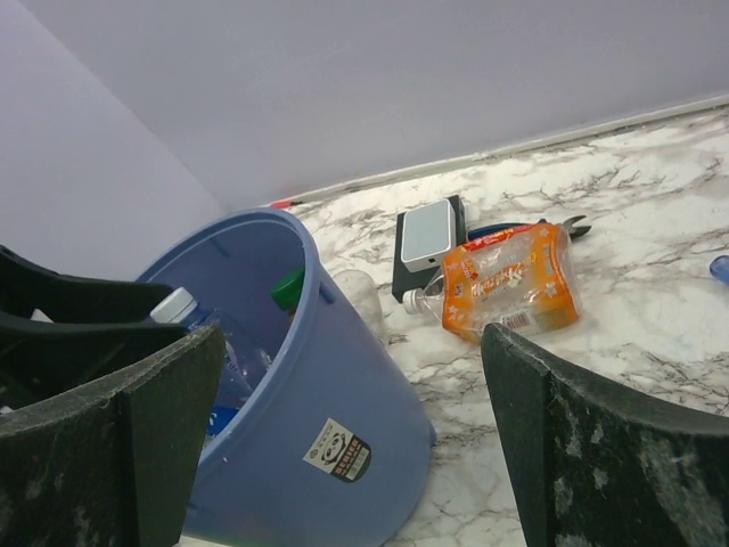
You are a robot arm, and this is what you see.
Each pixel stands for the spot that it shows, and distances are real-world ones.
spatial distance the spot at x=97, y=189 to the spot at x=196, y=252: 0.573 meters
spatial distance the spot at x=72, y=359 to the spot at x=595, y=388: 0.267 meters
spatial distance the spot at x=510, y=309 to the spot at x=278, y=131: 0.590 meters
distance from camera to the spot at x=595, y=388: 0.089 meters
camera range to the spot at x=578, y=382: 0.092 meters
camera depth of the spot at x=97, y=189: 0.837 meters
